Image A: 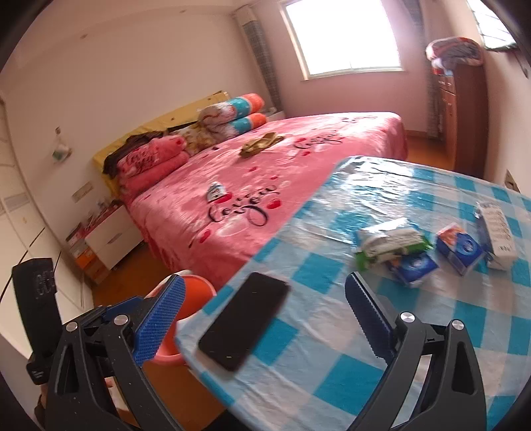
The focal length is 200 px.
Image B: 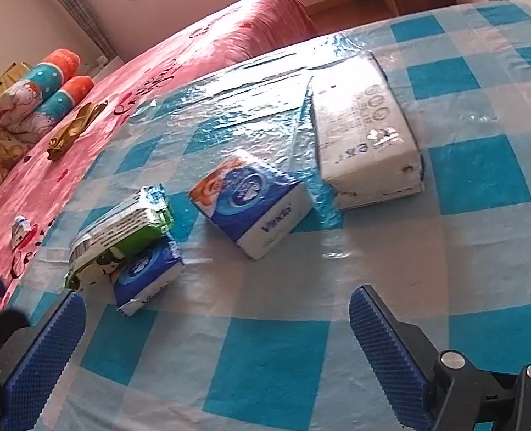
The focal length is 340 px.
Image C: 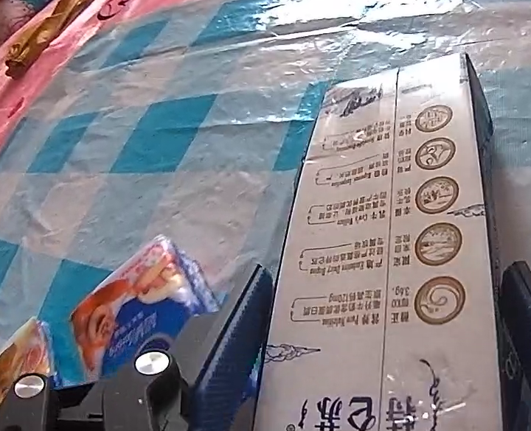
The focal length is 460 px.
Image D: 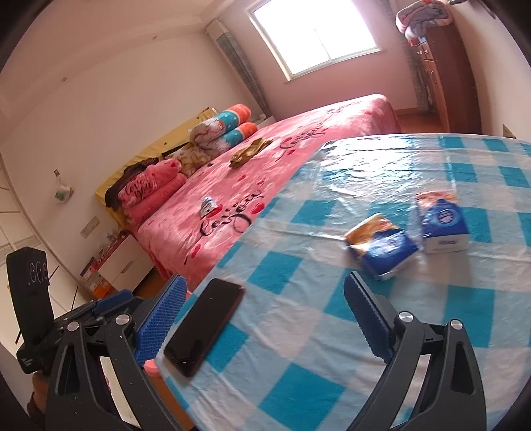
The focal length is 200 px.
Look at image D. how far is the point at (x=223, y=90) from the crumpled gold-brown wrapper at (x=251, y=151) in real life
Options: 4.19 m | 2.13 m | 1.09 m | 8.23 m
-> 2.13 m
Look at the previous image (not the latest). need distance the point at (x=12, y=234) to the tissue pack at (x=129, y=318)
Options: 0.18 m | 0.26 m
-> 0.18 m
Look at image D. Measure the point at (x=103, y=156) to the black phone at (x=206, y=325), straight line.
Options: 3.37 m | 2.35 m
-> 2.35 m
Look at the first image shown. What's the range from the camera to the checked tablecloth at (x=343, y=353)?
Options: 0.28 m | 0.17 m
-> 0.17 m
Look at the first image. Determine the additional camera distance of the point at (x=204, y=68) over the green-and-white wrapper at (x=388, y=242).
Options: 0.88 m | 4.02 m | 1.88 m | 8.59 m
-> 1.88 m
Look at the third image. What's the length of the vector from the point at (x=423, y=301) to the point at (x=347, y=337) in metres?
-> 0.02 m
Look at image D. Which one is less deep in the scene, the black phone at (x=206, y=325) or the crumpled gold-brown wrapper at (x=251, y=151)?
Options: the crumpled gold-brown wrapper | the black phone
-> the black phone
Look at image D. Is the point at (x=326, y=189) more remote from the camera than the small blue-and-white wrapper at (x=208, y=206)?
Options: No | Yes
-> No
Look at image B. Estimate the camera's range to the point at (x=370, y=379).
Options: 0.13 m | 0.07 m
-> 0.13 m
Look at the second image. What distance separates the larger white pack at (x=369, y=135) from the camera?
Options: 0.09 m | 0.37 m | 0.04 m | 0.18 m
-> 0.18 m
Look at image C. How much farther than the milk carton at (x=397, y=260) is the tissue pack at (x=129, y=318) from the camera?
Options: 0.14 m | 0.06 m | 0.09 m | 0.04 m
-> 0.04 m
